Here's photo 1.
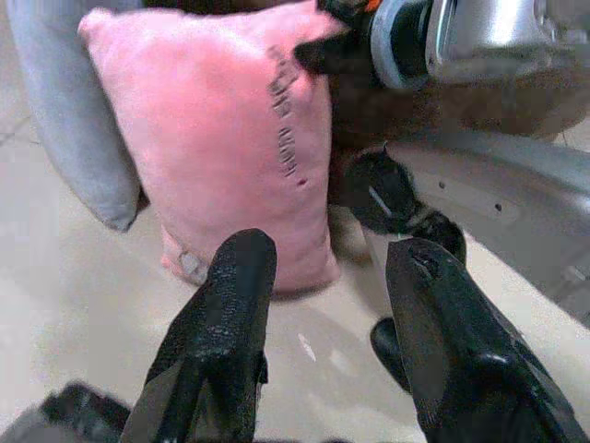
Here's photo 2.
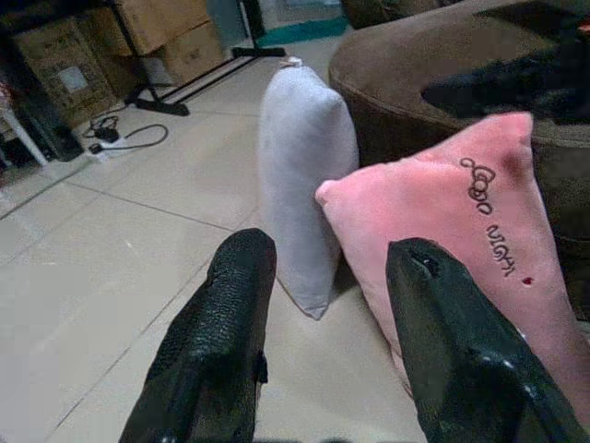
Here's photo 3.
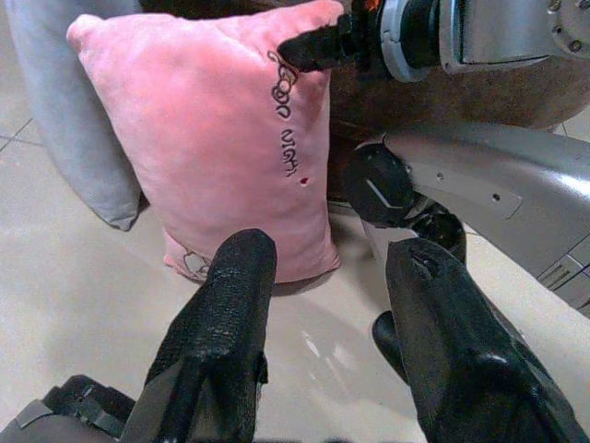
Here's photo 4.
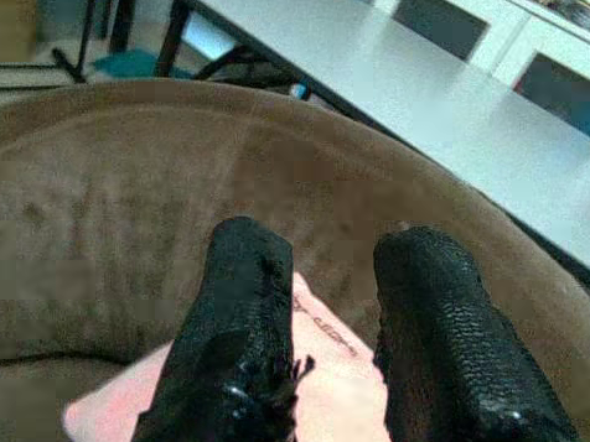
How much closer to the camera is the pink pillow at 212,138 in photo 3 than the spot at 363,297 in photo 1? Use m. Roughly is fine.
0.23 m

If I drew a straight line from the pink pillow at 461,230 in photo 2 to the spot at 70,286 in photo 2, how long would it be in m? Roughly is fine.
0.87 m

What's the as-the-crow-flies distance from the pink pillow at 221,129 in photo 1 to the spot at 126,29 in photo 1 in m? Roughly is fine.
0.13 m

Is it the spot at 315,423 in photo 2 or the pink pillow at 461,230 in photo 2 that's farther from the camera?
The spot at 315,423 in photo 2

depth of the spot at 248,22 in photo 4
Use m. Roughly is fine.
0.73 m

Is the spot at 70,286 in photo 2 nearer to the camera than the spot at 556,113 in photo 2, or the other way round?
The spot at 556,113 in photo 2

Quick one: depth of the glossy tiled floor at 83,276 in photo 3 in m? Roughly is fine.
0.58 m

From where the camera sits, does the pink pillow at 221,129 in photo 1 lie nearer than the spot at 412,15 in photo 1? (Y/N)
N

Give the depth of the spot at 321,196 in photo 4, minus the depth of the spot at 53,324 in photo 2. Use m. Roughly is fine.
-0.28 m

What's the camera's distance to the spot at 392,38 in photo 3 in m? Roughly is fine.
0.25 m

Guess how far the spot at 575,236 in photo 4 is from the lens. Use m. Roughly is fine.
0.59 m

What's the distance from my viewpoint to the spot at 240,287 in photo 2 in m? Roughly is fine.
0.07 m

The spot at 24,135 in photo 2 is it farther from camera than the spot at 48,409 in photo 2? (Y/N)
Y

